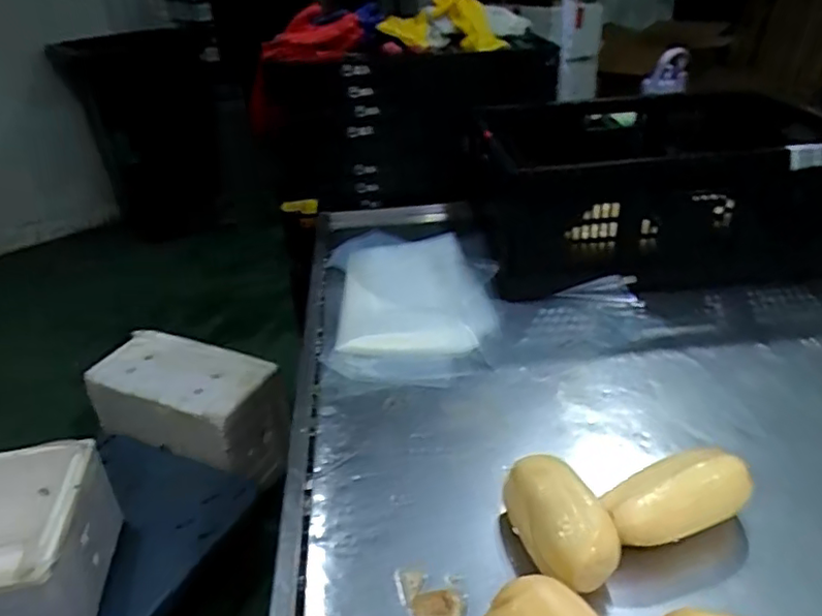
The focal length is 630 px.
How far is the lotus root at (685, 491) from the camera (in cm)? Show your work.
Edge pixels: (615, 527), (747, 465)
True size ≈ 14.4 cm
Size in pixels = sqrt((747 - 615)^2 + (527 - 465)^2) = 146 px
Depth = focal length * true size / size in pixels = 630 * 14.4 / 146 = 62.1 cm
